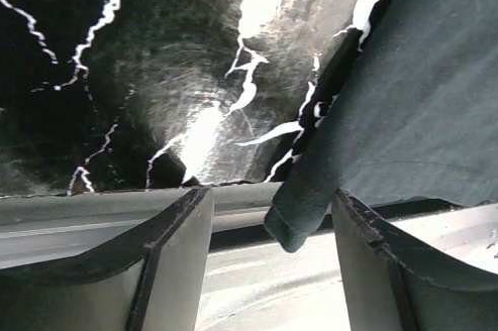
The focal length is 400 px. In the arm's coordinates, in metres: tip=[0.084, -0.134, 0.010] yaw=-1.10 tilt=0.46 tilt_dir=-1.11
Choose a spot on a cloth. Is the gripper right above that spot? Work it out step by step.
Cloth: pixel (470, 94)
Spot straight below the gripper: (272, 193)
Gap right in the picture ~ 0.086 m
Gap up in the picture ~ 0.020 m
Picture right, in the arm's axes = (cos(yaw), sin(yaw)) = (cos(-1.10), sin(-1.10)) = (0.454, -0.891)
Picture up, in the arm's axes = (-sin(yaw), cos(yaw)) = (0.891, 0.454)
Move = gap right * picture right + gap up * picture up = 0.086 * (0.454, -0.891) + 0.020 * (0.891, 0.454) = (0.057, -0.068) m
Goal = tip + move = (0.084, -0.134) + (0.057, -0.068) = (0.141, -0.202) m
Length of the move = sqrt(0.057**2 + (-0.068)**2) = 0.089 m
Lined up (within 0.02 m)? 0.089 >= 0.02, so no
